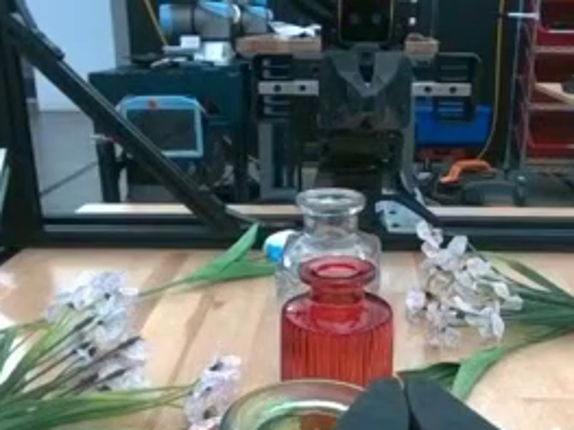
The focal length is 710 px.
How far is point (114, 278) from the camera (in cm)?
48.0
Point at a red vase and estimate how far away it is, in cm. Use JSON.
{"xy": [339, 319], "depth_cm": 30.6}
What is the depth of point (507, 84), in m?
4.19
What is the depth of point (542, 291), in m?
0.58
